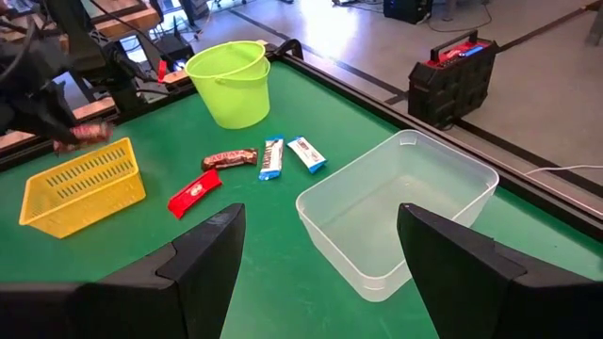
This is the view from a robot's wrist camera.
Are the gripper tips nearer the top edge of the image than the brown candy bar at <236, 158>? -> no
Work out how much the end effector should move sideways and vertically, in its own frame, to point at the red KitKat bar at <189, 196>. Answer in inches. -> 6.2in left, 4.6in down
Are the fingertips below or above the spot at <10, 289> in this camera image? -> above
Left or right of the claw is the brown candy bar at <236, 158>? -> left
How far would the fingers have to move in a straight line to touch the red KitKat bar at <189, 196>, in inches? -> 12.9in
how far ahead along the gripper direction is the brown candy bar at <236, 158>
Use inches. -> 12.0in
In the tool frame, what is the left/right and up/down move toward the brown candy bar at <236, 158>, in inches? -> 4.0in left, 3.2in down
